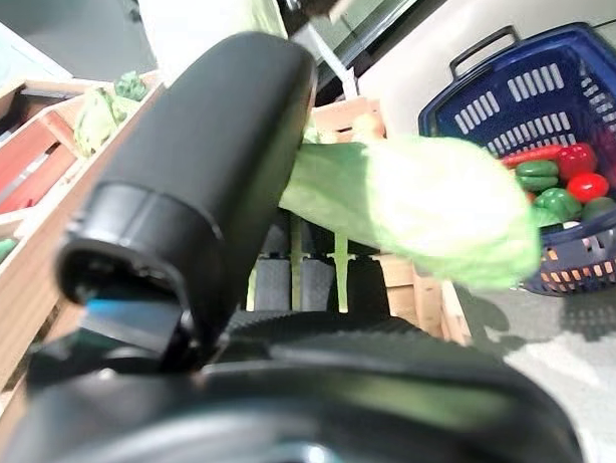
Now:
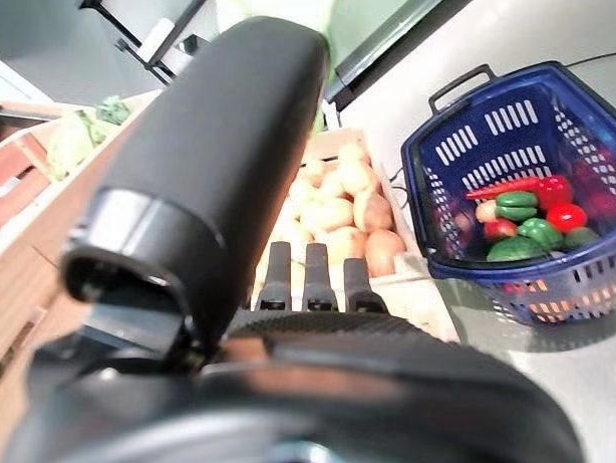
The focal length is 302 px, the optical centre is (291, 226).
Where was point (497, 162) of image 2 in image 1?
[519, 130]
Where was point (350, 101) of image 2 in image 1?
[368, 67]
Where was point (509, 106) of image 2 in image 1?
[534, 71]
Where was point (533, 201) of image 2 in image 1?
[554, 170]
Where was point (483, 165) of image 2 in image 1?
[504, 133]
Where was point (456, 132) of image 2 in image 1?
[478, 98]
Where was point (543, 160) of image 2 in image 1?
[567, 127]
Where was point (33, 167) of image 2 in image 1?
[60, 143]
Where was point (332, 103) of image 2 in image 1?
[350, 69]
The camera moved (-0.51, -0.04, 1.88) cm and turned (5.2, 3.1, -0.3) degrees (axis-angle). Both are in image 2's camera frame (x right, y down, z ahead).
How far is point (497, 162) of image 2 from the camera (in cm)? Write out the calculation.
Match in image 1: (519, 130)
Lens distortion: small
Corrected for the turn = (519, 130) rotated by (-5.2, -3.1, 0.3) degrees = (490, 163)
Parallax in x = 490 − 497 = -7 px, too small to triangulate
Depth ≈ 73.0 cm
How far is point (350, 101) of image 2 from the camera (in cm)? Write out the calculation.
Match in image 1: (368, 67)
Lens distortion: small
Corrected for the turn = (368, 67) rotated by (-5.2, -3.1, 0.3) degrees = (349, 102)
Parallax in x = 349 − 350 = -1 px, too small to triangulate
Depth ≈ 190.3 cm
